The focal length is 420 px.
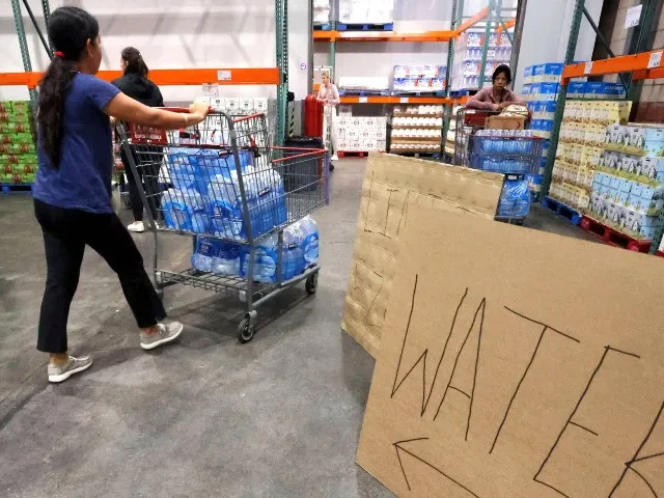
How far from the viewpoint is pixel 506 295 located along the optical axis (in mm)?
1144

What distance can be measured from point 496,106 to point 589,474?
4566 mm

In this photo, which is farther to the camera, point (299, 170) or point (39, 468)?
point (299, 170)

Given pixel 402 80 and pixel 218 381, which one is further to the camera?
pixel 402 80

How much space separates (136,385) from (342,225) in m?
2.95

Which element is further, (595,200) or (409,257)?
(595,200)

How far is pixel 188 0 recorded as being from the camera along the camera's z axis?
7553 millimetres

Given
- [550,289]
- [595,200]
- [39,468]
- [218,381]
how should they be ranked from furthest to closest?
1. [595,200]
2. [218,381]
3. [39,468]
4. [550,289]

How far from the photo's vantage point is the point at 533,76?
19.5 feet

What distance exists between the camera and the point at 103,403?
2.09 meters

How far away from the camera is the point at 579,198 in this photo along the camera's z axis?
4.84m

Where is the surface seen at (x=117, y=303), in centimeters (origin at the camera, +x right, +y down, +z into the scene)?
(-150, 38, 308)

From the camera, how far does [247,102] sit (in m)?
6.85

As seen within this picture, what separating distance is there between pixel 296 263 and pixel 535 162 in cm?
303

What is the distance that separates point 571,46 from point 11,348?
251 inches

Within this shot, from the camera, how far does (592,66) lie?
4.41 metres

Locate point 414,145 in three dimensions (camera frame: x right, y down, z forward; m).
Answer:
(1.87, -2.32, 9.26)

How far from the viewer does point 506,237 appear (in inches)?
45.1

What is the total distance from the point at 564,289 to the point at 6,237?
17.3ft

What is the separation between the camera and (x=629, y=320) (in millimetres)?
931

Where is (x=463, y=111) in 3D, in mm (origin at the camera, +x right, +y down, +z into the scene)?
(1495, -1557, 4630)

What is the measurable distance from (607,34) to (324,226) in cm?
533

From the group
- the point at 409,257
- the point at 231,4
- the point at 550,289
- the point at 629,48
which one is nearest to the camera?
the point at 550,289
